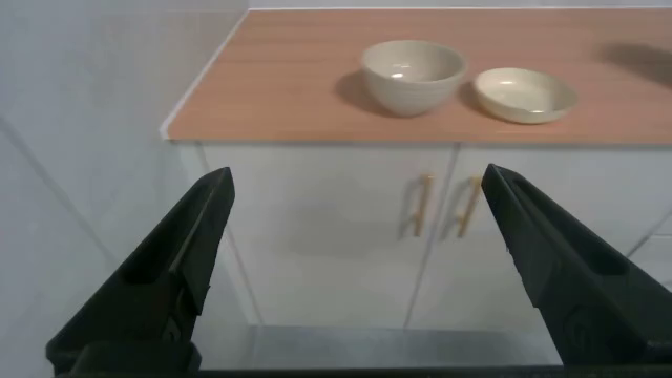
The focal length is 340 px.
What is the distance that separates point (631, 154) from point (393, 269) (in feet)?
1.292

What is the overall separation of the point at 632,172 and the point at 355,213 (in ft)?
1.271

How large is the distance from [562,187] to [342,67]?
37.9 cm

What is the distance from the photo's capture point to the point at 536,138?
1.389ft

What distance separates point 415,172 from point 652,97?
39.1cm

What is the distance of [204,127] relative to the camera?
0.456 m

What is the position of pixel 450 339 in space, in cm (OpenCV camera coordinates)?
(32.0, 39.7, 92.4)

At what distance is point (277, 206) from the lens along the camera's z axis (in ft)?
1.741

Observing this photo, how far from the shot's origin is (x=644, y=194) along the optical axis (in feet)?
1.581

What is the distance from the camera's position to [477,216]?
53.0cm

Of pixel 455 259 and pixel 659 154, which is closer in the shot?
pixel 659 154

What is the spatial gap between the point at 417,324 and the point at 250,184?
0.544 meters

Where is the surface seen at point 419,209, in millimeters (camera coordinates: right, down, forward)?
(131, 23, 522)

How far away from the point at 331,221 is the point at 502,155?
266 millimetres

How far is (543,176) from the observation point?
469mm

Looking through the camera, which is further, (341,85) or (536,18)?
(536,18)

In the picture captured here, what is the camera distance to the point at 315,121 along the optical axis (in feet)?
1.497

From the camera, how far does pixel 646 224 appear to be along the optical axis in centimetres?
52.5

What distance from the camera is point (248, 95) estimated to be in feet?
1.647

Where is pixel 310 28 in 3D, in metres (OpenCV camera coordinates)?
(-0.049, -0.341, 0.695)
